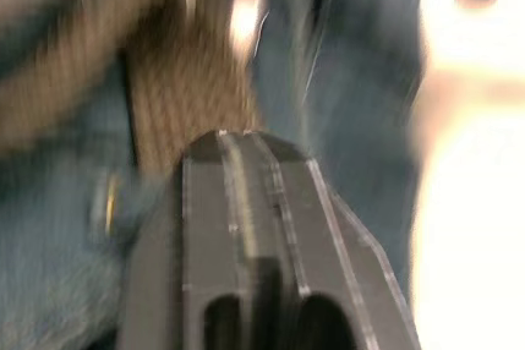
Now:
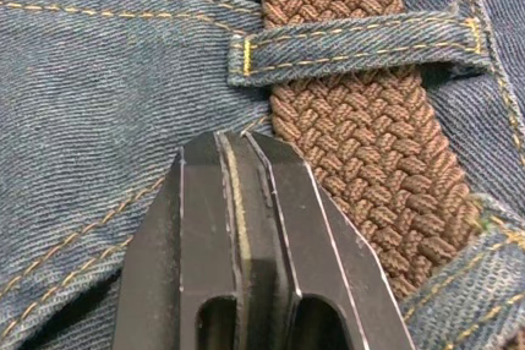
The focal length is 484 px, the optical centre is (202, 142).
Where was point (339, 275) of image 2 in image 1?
on the gripper
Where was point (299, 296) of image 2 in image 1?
on the gripper
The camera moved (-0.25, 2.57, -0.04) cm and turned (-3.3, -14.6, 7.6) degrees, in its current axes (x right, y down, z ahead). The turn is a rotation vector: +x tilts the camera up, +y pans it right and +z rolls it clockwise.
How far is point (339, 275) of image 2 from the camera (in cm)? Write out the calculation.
Same point in image 1: it moves with the camera, so can't triangulate
Depth by eye ≈ 5.8 cm
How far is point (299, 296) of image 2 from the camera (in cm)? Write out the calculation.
Same point in image 1: it moves with the camera, so can't triangulate
Depth by eye ≈ 5.6 cm
